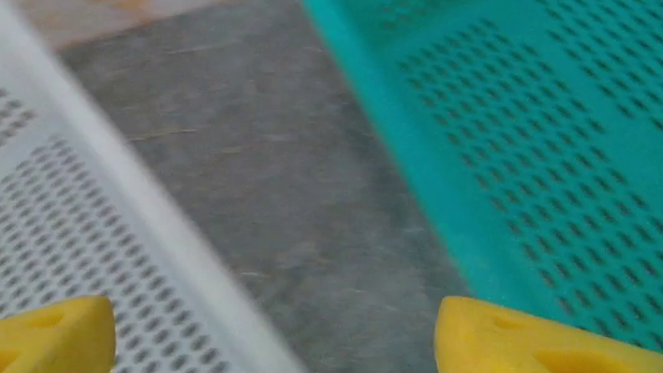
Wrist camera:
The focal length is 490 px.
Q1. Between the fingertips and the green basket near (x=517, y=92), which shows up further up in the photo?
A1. The green basket near (x=517, y=92)

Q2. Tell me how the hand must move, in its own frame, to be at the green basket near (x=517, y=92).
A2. Right: 0.149 m, down: 0.032 m, forward: 0.210 m

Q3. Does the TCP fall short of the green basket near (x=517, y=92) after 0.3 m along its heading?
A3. No

